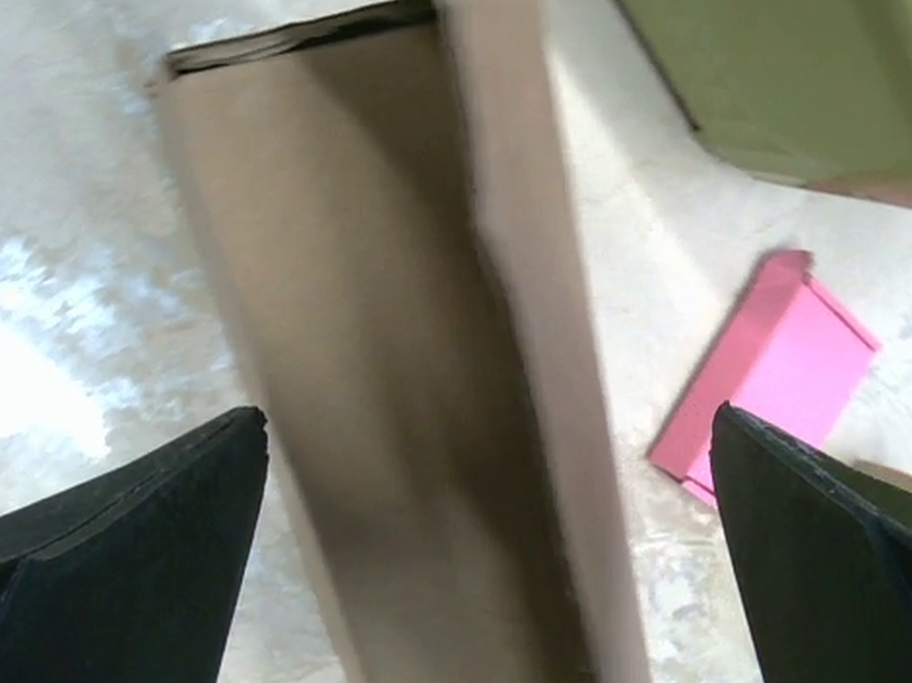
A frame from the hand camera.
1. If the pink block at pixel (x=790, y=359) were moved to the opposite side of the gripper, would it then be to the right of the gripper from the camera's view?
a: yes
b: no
b: no
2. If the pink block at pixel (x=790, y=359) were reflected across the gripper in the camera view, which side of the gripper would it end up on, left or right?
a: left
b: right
a: left
